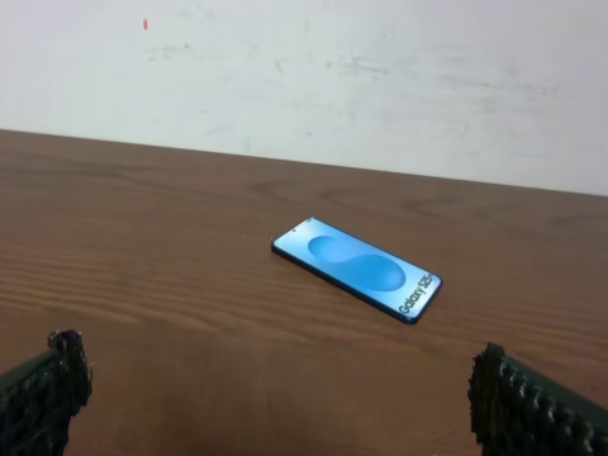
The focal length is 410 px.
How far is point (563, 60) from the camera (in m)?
0.52
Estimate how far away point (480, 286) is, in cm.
39.8
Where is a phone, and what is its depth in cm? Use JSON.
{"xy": [394, 285], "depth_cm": 37.0}
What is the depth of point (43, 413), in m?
0.08
